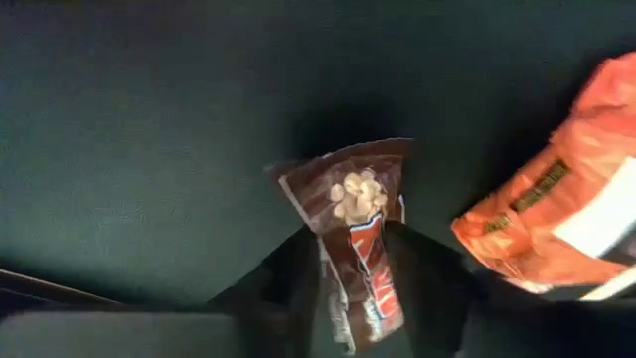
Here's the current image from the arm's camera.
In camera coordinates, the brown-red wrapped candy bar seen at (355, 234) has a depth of 98 mm.
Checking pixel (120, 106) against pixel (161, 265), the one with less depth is pixel (120, 106).
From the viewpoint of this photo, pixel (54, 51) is 88 mm away.
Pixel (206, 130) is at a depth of 106 mm.
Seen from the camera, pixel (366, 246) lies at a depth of 100 mm.
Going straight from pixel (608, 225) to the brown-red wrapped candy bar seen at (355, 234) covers 75 mm.
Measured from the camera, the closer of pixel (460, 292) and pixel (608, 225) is pixel (460, 292).
